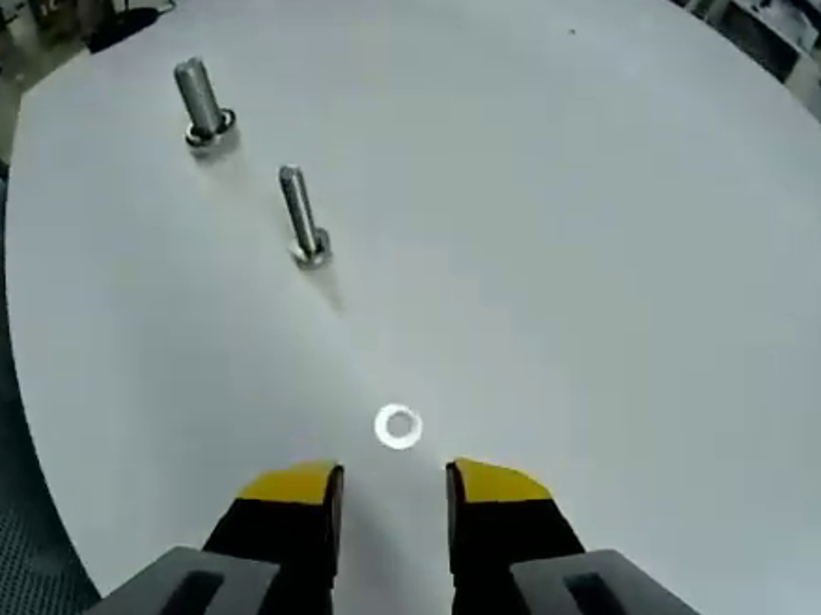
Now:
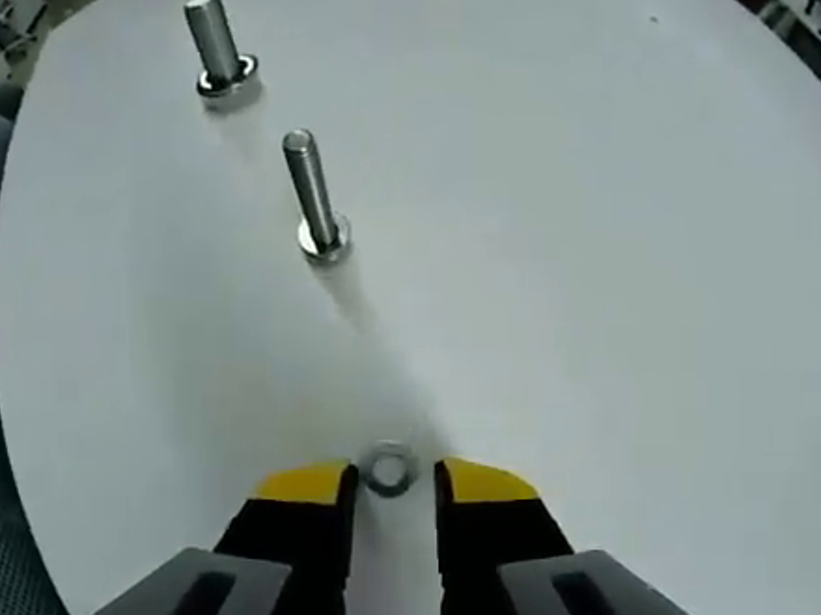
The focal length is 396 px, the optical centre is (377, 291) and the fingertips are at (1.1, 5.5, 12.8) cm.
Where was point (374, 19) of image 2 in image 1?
[327, 67]
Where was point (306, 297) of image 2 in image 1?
[301, 295]
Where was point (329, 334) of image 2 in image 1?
[321, 331]
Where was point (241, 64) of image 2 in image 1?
[222, 117]
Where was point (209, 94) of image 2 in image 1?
[197, 144]
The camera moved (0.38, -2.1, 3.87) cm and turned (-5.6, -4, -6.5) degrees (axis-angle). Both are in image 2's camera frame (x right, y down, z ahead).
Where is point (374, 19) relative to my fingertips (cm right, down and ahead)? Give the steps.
In image 1: (327, 67)
Lens distortion: too large to triangulate
Depth ~ 22.5 cm
Right of the camera ~ -0.2 cm
Down from the camera ~ -18.7 cm
From the fingertips = (right, down, depth) - fingertips = (-0.2, -18.7, 22.5) - (1.1, 5.5, 12.8) = (-1.3, -24.2, 9.7) cm
If I closed now, would that point be between the fingertips? no
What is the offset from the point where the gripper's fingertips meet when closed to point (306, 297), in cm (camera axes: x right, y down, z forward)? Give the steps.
In image 1: (301, 295)
Lens distortion: small
Without the rotation = (301, 295) rotated by (5.6, 4, 6.5) degrees = (331, 249)
Shift in y = 249 - 297 = -48 px
Pixels from centre = 249 - 291 = -42 px
Depth = (focal length * move down - pixels from centre * move ahead) / shift = (396 * (-2.1) - (-42) * 3.87) / (-48) = (-831.6 - (-162.54)) / (-48) = -669.06 / (-48) = 13.9 cm
Right of the camera = (x - centre x) * depth / focal length = (306 - 377) * 13.9 / 396 = -2.5 cm
Down from the camera = (y - centre y) * depth / focal length = (297 - 291) * 13.9 / 396 = 0.2 cm
From the fingertips = (right, down, depth) - fingertips = (-2.5, 0.2, 13.9) - (1.1, 5.5, 12.8) = (-3.6, -5.3, 1.1) cm
If I closed now, would that point be between the fingertips? no
